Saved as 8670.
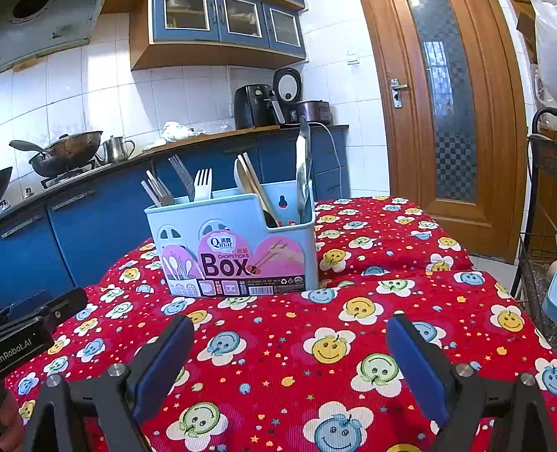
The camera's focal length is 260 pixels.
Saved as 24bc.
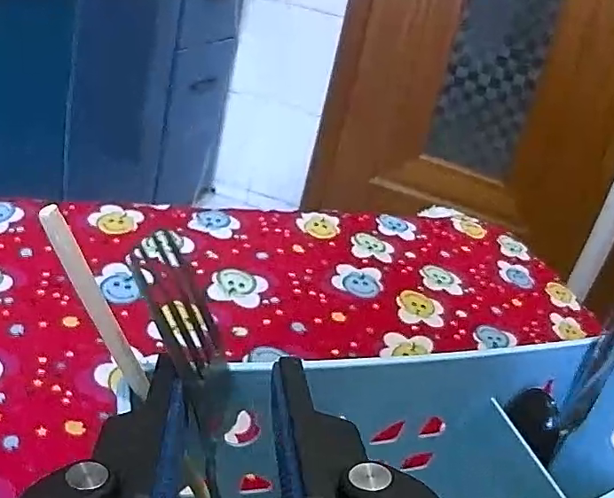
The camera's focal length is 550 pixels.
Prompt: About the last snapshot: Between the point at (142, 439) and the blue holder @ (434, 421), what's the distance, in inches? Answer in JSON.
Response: {"result_in": 4.7}

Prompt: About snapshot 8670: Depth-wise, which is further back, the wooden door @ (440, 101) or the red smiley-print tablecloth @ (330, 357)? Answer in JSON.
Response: {"result": "wooden door"}

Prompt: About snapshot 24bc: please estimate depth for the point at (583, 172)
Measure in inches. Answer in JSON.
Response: {"result_in": 55.2}

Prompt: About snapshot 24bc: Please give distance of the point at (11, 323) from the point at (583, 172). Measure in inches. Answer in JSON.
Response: {"result_in": 59.3}

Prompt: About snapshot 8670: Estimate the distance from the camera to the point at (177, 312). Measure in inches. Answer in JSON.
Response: {"result_in": 9.9}

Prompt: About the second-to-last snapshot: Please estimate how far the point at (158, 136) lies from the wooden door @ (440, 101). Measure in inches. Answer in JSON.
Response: {"result_in": 60.0}

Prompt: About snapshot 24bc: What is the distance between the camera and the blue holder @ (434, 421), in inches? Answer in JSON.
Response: {"result_in": 7.0}

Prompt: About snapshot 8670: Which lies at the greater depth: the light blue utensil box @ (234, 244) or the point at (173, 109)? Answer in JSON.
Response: {"result": "point at (173, 109)"}

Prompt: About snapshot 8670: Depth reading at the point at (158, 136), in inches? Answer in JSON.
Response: {"result_in": 47.8}

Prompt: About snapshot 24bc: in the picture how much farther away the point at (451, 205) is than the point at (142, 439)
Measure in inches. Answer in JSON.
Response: {"result_in": 57.2}

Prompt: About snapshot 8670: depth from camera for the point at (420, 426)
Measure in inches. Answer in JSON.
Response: {"result_in": 3.7}

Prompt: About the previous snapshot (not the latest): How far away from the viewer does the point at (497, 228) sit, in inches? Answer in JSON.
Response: {"result_in": 42.2}

